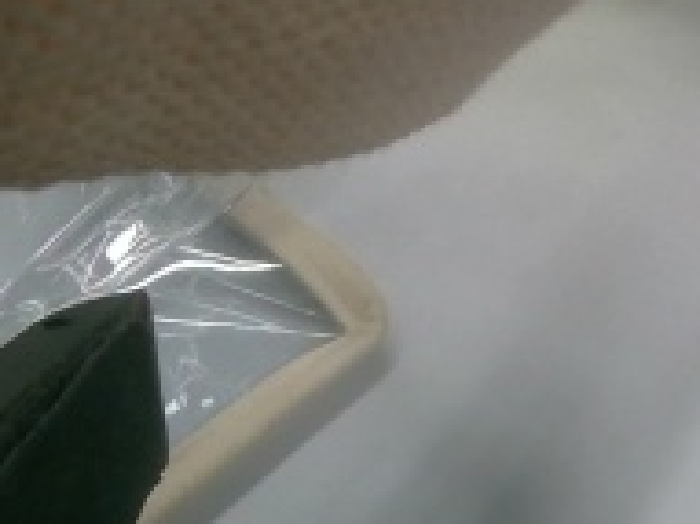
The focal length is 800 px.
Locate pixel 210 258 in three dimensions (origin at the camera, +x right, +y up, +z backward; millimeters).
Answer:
(-29, 1, -178)

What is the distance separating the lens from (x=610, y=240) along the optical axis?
0.20 m

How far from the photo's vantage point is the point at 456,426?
0.16 m

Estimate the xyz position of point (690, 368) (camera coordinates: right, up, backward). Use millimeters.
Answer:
(80, -25, -178)

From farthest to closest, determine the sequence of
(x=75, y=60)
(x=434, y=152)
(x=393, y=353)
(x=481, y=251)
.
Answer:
(x=434, y=152) > (x=481, y=251) > (x=393, y=353) > (x=75, y=60)

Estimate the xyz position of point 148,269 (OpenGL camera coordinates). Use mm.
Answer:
(-42, -2, -177)

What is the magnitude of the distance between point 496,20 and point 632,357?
0.414 feet

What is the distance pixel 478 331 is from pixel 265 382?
52 millimetres

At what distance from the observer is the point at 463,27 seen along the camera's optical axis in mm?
69

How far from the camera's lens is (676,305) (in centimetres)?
19.0

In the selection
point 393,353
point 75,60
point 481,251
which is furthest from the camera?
point 481,251

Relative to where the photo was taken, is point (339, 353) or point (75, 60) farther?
point (339, 353)

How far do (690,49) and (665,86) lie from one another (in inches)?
1.19

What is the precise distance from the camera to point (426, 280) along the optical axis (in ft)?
0.62

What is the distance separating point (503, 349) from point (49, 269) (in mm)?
99

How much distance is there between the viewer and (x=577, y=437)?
0.16m

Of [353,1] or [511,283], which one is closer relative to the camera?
[353,1]

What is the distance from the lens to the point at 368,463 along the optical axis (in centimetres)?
15.6

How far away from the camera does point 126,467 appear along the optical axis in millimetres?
83

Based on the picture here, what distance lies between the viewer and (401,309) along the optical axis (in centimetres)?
18.3

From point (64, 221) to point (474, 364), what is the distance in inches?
3.80
